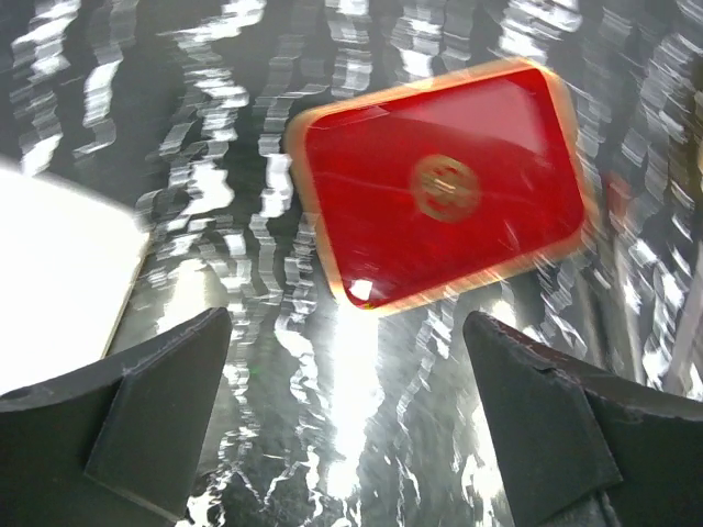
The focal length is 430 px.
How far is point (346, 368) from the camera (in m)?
0.358
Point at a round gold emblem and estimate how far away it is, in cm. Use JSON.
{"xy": [445, 186], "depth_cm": 37.1}
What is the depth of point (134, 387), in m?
0.083
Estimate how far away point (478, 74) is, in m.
0.378
